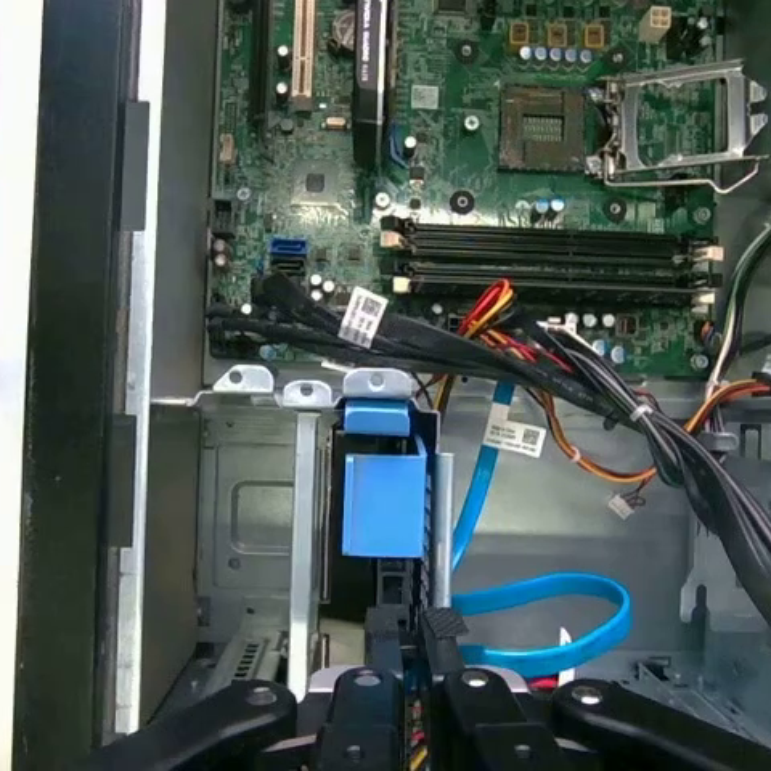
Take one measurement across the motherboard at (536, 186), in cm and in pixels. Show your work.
Real span ≈ 24.2 cm
Edge pixels: (214, 184), (711, 188)
Apparent span = √((711 − 214)² + (188 − 184)²) = 497 px
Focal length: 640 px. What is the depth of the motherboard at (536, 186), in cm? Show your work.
Distance = focal length × real span / apparent span = 640 × 24.2 / 497 = 31.2 cm
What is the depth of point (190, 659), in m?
0.297
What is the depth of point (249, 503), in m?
0.317
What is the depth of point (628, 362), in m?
0.310
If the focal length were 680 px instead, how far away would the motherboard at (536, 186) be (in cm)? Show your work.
Distance = focal length × real span / apparent span = 680 × 24.2 / 497 = 33.1 cm
